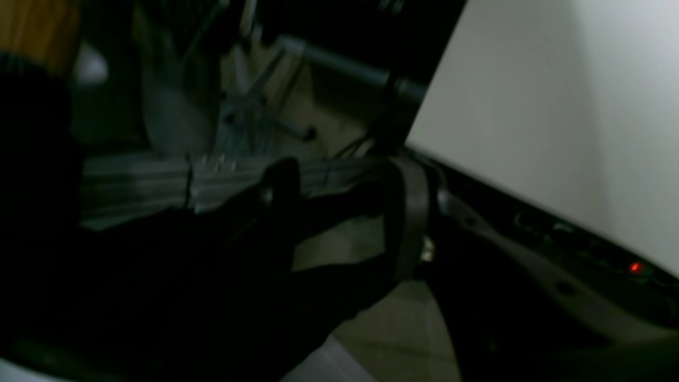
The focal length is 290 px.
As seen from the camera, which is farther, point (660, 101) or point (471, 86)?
point (471, 86)

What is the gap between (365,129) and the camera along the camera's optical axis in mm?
1264

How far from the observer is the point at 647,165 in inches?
7.30

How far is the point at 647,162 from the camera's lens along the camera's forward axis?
185 millimetres

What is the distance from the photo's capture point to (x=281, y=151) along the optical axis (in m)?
1.600

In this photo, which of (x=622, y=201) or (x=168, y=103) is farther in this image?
(x=168, y=103)

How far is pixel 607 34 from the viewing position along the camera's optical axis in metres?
0.192

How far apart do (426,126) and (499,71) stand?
72 mm

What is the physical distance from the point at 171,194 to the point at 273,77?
4.513 ft

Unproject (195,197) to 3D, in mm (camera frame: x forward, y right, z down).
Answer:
(389, -202, 4)

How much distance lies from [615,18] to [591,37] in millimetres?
15

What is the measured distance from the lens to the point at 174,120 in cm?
98.4

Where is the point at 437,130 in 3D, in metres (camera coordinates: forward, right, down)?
(0.267, 0.085, -0.059)

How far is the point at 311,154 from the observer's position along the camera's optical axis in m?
1.474

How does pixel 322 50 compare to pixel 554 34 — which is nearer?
pixel 554 34

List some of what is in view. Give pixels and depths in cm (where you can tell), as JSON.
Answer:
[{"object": "table", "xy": [530, 106], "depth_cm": 22.2}, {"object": "black power strip", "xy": [583, 249]}]

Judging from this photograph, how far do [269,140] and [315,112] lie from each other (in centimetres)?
37.7

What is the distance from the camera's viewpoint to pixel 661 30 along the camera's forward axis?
0.176 metres
